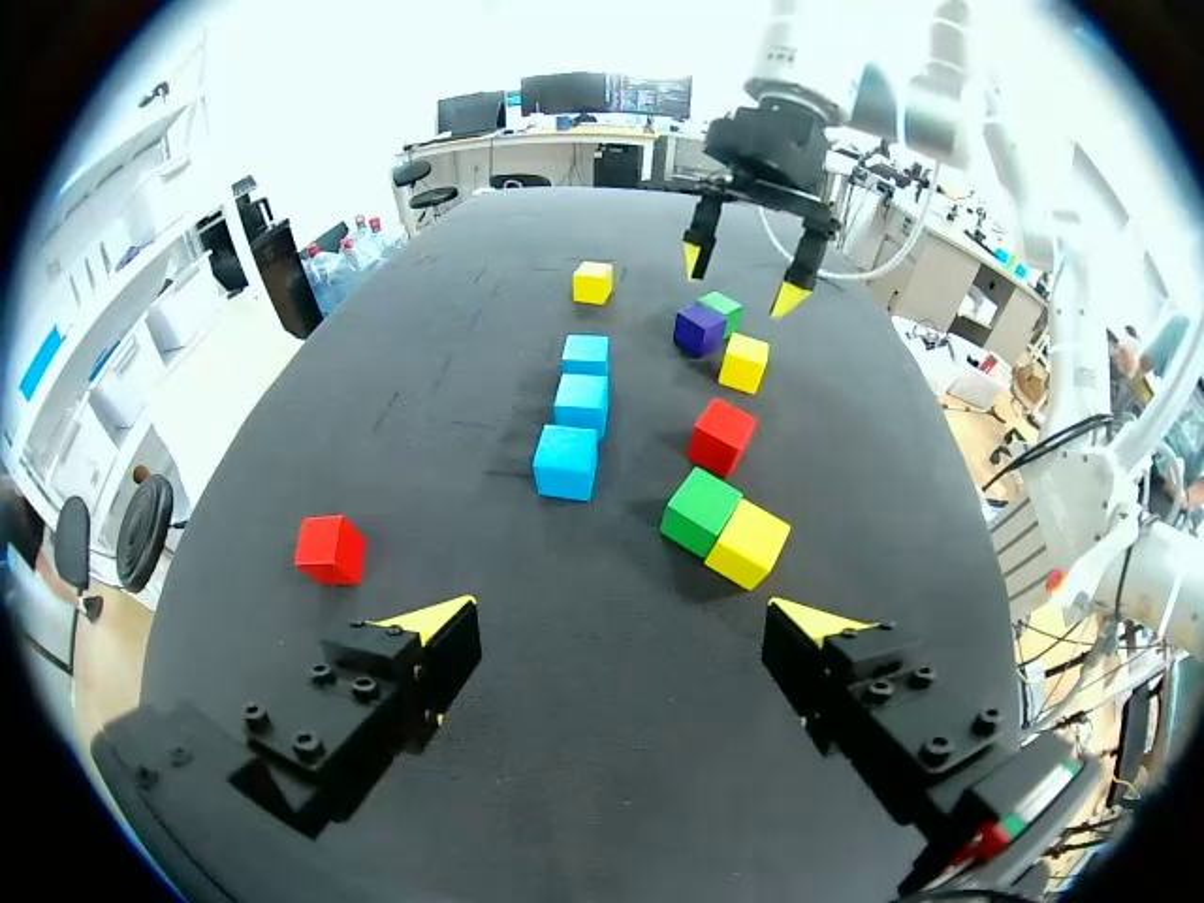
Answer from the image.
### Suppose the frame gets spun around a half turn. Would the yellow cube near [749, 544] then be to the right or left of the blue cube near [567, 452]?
left

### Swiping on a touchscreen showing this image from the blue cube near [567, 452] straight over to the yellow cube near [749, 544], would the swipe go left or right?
right

